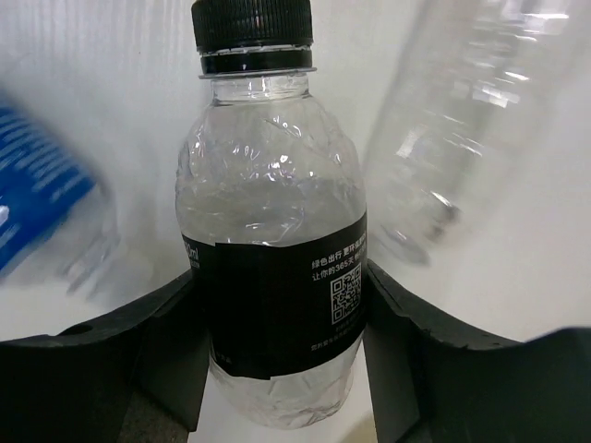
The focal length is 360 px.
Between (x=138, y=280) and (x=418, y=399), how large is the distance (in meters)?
0.185

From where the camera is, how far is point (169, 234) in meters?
0.205

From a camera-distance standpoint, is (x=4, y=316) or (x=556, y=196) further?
(x=556, y=196)

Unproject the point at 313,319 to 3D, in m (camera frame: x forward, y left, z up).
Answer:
(0.101, -0.003, -0.028)

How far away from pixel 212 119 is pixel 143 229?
0.128 m

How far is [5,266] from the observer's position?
143 mm

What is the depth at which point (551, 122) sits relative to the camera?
227 millimetres

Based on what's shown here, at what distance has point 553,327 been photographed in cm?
28.5

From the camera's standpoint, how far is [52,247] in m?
0.195

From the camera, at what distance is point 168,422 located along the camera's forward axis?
0.286 ft

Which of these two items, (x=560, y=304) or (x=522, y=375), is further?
(x=560, y=304)

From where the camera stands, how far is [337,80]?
0.641ft

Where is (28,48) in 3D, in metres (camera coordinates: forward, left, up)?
(0.166, 0.127, 0.079)

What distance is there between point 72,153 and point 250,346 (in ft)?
0.485

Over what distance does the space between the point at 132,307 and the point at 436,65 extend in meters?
0.195

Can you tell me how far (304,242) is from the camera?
0.092 m

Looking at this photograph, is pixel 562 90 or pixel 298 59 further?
pixel 562 90

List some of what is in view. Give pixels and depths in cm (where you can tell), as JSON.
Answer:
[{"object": "black bottle", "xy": [272, 268], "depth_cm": 9.2}, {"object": "clear bottle", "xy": [462, 120]}]
